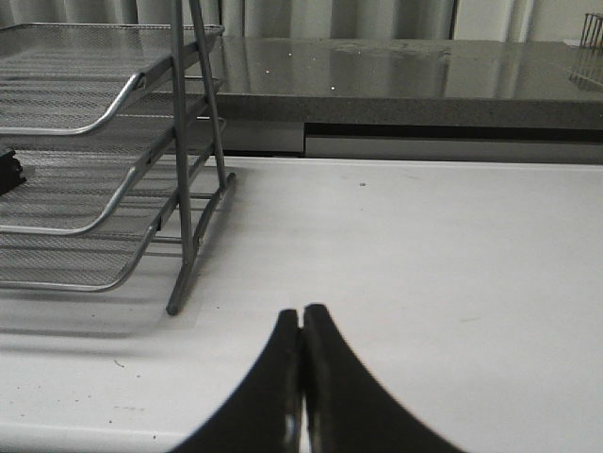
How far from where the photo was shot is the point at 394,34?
114.3 cm

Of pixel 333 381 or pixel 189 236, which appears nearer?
pixel 333 381

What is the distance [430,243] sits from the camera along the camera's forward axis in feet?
1.61

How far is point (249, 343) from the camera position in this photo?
1.184ft

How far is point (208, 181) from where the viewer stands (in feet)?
2.00

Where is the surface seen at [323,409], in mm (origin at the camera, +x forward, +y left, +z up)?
(71, -4, -30)

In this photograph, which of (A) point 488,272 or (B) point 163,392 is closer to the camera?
(B) point 163,392

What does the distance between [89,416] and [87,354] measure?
0.06 metres

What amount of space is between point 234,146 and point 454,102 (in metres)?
0.32

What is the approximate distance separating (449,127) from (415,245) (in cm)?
25.7

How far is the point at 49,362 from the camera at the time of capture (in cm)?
34.2

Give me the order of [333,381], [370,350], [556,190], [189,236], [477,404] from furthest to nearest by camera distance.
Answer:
[556,190], [189,236], [370,350], [477,404], [333,381]

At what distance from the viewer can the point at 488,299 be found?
41.0 centimetres

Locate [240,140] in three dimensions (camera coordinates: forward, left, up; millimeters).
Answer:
(689, 86, 112)

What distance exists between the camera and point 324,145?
0.69 metres

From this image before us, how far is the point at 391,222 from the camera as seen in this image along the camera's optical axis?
1.736 ft

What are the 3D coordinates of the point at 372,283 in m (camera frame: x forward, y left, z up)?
(0.428, -0.068, -0.063)

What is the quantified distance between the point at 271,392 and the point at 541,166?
705mm

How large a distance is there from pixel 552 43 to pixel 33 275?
45.21 inches

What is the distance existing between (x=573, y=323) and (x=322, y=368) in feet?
1.25

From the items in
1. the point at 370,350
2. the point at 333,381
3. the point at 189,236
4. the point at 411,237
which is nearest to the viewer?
the point at 333,381

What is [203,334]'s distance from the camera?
14.50 inches

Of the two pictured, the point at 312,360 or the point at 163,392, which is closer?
the point at 312,360
